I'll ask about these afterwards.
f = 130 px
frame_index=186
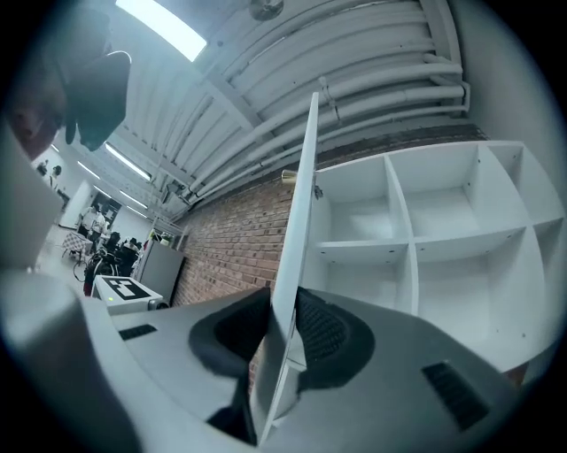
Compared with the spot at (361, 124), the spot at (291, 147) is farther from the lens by 359 mm.
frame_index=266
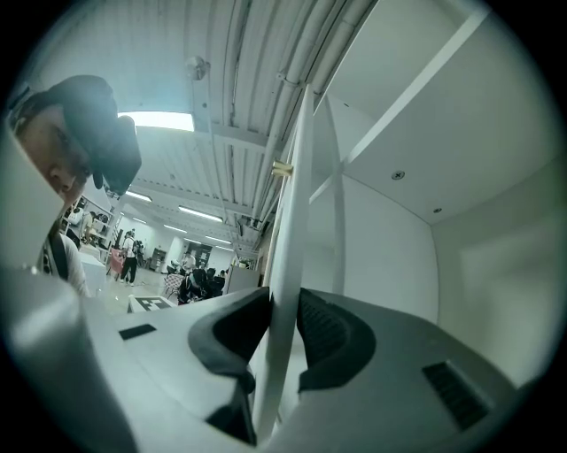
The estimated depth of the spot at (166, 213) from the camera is 3611 mm.
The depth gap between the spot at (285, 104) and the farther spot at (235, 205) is 2290 mm.
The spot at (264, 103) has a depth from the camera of 1030 mm.
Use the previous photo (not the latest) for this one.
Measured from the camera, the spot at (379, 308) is 62 mm away.
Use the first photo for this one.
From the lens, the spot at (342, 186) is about 542 mm away.
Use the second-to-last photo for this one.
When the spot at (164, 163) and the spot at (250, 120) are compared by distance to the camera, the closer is the spot at (250, 120).
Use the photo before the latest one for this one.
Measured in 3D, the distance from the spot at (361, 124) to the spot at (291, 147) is 597 mm.
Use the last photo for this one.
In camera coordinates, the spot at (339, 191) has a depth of 129 mm.
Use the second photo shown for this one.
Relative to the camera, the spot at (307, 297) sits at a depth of 92 mm.
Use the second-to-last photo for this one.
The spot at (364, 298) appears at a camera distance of 406 mm.
